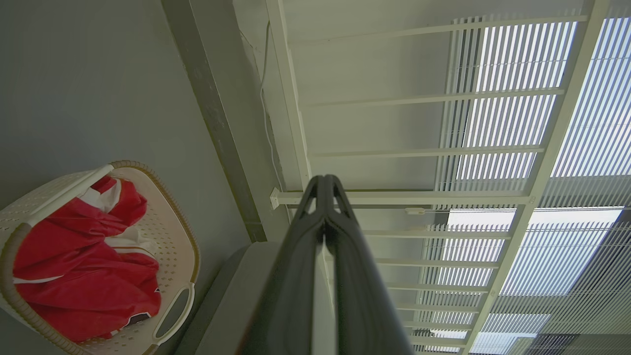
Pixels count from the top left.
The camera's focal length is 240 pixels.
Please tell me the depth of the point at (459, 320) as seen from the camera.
Estimated at 1345 millimetres.

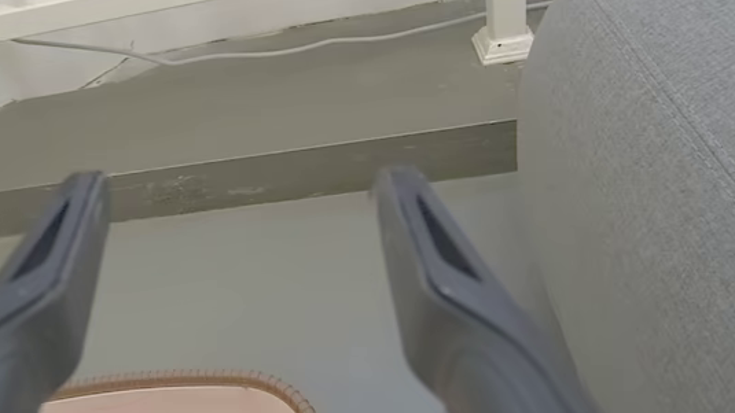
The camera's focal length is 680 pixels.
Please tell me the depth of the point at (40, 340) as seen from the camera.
Estimated at 77 millimetres.

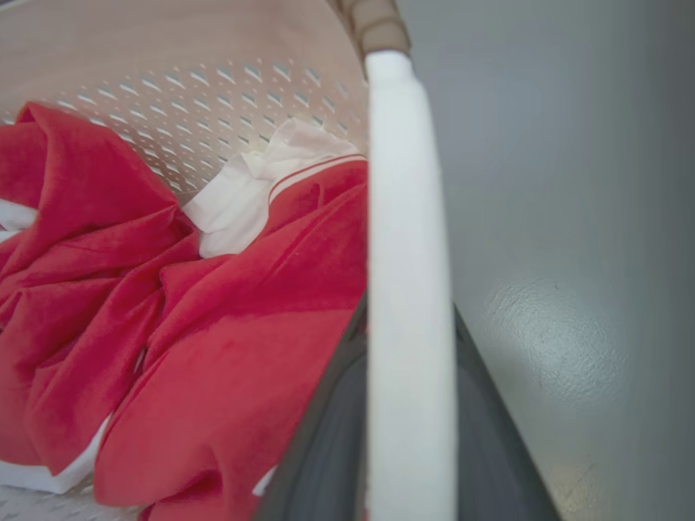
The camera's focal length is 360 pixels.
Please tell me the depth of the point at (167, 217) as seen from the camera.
Estimated at 191 millimetres.

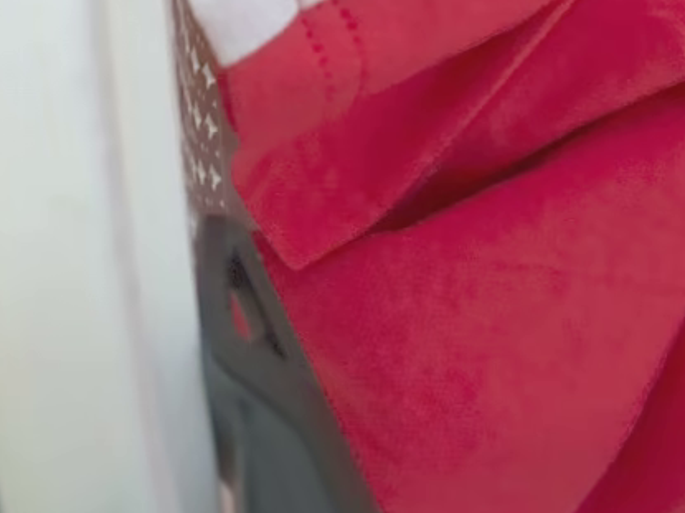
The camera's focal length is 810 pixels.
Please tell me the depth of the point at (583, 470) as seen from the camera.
Estimated at 139 millimetres.

